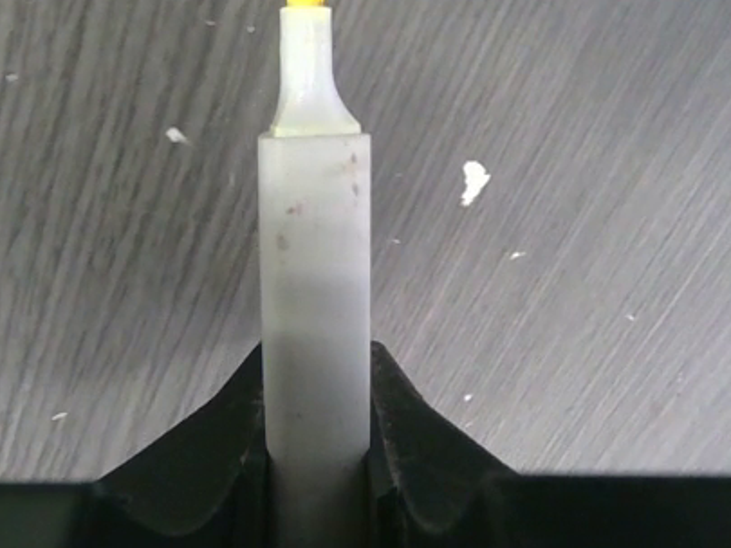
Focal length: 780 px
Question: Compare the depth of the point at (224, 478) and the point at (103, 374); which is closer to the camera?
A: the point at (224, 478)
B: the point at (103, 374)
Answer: A: the point at (224, 478)

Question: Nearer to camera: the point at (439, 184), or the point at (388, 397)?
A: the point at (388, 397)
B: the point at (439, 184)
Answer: A: the point at (388, 397)

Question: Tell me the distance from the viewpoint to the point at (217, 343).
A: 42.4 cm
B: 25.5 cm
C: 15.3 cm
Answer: C: 15.3 cm

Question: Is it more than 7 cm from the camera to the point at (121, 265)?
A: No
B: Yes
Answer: B: Yes

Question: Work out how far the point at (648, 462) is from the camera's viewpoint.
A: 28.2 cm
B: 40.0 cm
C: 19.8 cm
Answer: A: 28.2 cm

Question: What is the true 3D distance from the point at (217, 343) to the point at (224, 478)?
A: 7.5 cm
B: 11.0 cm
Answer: A: 7.5 cm

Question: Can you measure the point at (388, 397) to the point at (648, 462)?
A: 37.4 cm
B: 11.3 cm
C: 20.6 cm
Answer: C: 20.6 cm

